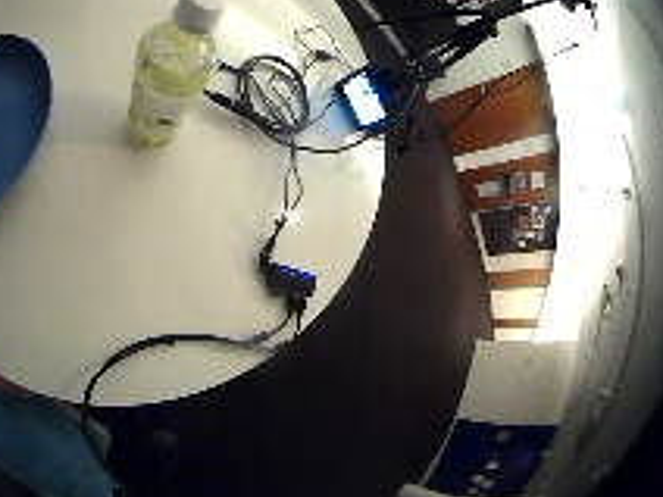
Out of pixel (129, 204) and pixel (242, 139), the one further from the camera is pixel (242, 139).
Weighing pixel (361, 239) against pixel (129, 276) for camera distance, the nearer is pixel (129, 276).
From the camera's viewpoint, the farther of pixel (148, 104) and pixel (89, 204) is pixel (89, 204).
As far as I can tell, pixel (126, 207) is 20.2 centimetres from the camera.
